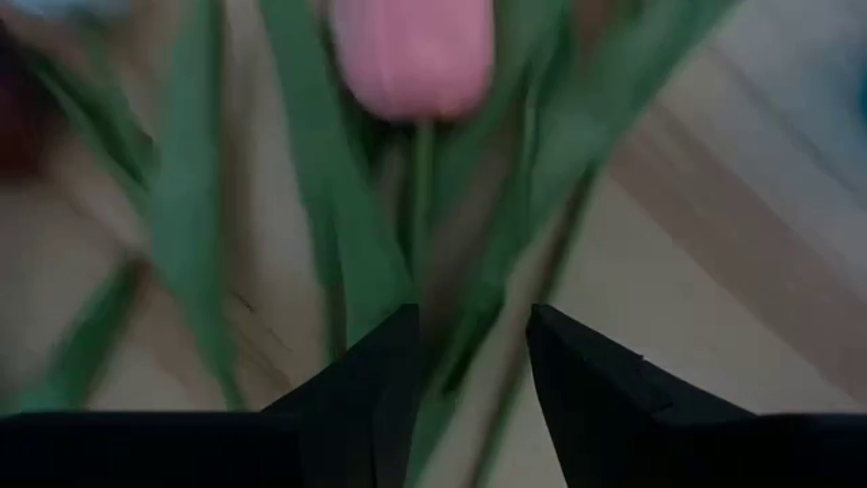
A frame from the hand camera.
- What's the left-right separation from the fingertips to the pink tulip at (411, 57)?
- The side-to-side move that centers the gripper on the pink tulip at (411, 57) is 1.6 centimetres left.
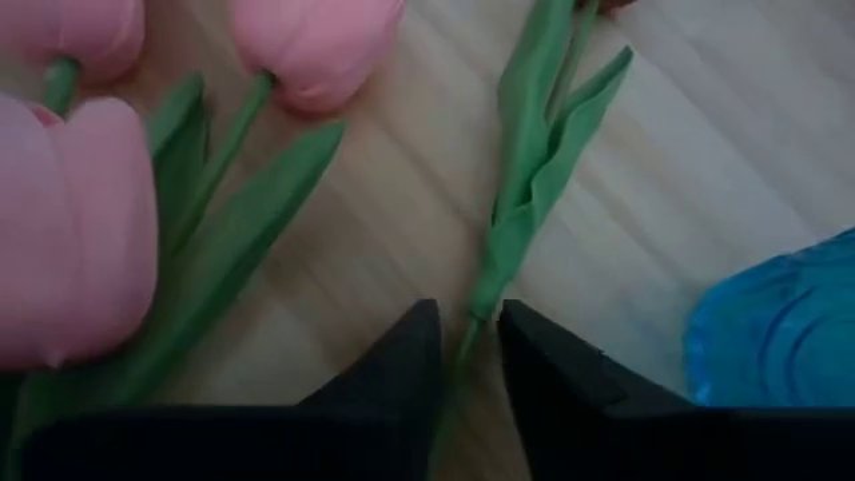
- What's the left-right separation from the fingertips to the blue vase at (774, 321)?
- The side-to-side move that centers the gripper on the blue vase at (774, 321) is 6.2 centimetres right.
